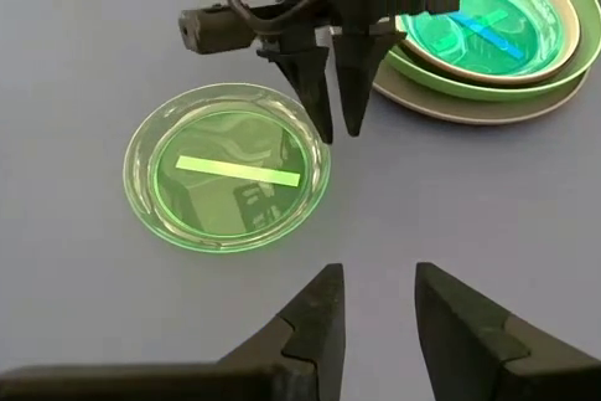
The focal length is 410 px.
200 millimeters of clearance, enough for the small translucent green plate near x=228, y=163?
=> yes
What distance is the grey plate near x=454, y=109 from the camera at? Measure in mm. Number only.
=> 350
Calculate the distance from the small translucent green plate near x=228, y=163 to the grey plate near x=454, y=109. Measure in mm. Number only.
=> 197
